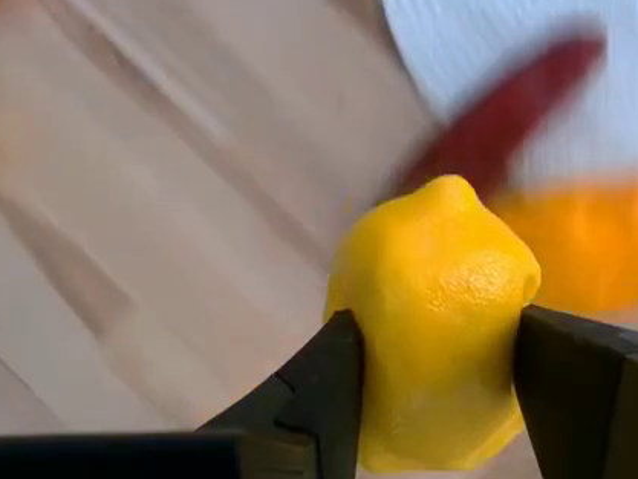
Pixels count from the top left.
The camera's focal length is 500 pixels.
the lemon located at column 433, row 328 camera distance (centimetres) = 9.1
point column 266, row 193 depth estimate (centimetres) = 26.1
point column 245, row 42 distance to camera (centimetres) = 26.0
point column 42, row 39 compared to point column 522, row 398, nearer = point column 522, row 398
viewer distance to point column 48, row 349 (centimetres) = 30.0
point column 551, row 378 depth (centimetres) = 7.5
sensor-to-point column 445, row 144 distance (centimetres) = 21.7
